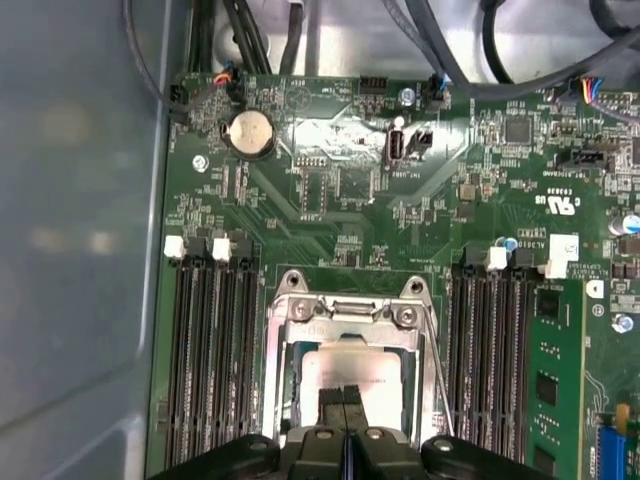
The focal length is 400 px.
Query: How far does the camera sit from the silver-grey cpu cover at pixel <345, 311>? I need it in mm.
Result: approximately 174 millimetres
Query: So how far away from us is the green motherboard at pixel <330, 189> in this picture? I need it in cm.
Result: approximately 18.3 centimetres
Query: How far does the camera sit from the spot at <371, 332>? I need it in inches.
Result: approximately 6.8 inches
